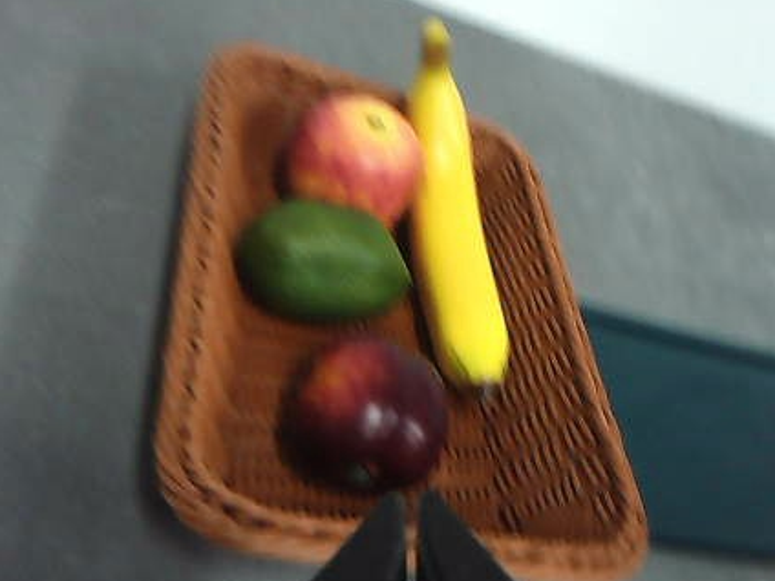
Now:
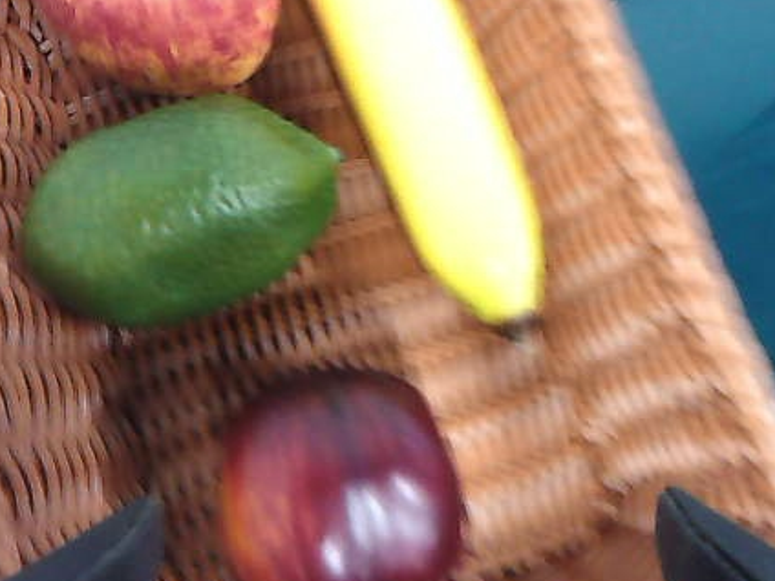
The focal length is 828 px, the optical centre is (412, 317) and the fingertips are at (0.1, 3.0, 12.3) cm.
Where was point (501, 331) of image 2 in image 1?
[474, 392]
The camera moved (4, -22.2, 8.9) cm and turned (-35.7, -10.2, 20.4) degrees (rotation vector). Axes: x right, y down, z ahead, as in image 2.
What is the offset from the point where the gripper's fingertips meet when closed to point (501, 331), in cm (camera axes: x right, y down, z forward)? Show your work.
In image 1: (474, 392)
Lens distortion: small
Without the rotation = (474, 392) rotated by (35.7, 10.2, -20.4) degrees = (572, -233)
Disparity in y = -233 - 331 = -564 px
Pixels from centre = -233 - 317 = -550 px
Depth = (focal length * move down - pixels from centre * move ahead) / disparity = (828 * (-22.2) - (-550) * 8.9) / (-564) = (-18381.6 - (-4895)) / (-564) = -13486.6 / (-564) = 23.9 cm
Right of the camera = (x - centre x) * depth / focal length = (501 - 412) * 23.9 / 828 = 2.6 cm
Down from the camera = (y - centre y) * depth / focal length = (331 - 317) * 23.9 / 828 = 0.4 cm
Offset = (right, down, depth) - fingertips = (2.6, 0.4, 23.9) - (0.1, 3.0, 12.3) = (2.5, -2.6, 11.6) cm
Would closing now pinch that exact spot? no
